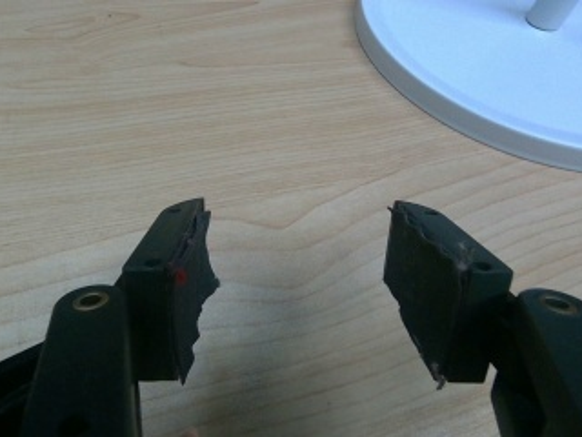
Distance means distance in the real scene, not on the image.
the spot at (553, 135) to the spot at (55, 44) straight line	251 mm
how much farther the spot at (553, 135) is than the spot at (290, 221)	25 mm
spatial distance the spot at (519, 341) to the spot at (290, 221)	98 mm
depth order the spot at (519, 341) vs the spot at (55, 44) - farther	the spot at (55, 44)
